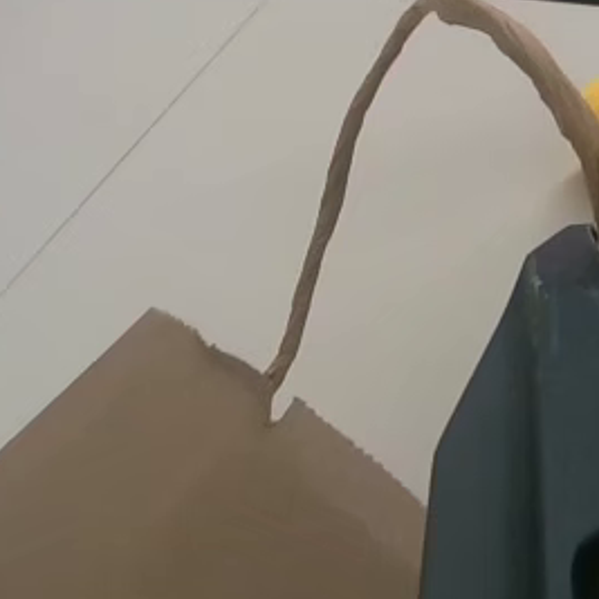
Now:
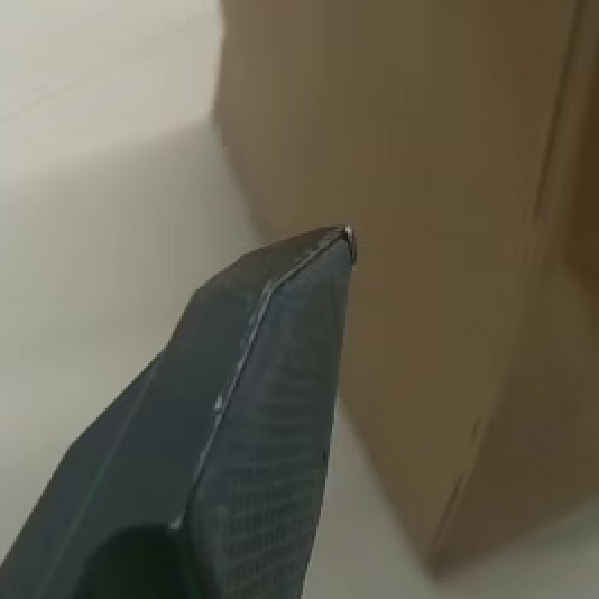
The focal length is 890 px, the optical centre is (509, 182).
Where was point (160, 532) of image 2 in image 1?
on the gripper
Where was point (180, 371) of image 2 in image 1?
on the gripper
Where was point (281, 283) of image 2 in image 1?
on the gripper
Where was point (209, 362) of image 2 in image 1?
on the gripper
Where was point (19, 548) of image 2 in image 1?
on the gripper
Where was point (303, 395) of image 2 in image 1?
on the gripper
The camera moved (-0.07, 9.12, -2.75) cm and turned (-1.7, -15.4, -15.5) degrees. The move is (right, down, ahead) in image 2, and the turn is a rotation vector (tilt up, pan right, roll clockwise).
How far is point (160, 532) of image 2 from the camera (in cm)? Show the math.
In image 1: it moves with the camera, so can't triangulate
Estimated depth ~ 5.6 cm
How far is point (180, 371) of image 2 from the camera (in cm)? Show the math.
In image 1: it moves with the camera, so can't triangulate
Estimated depth ~ 6.7 cm
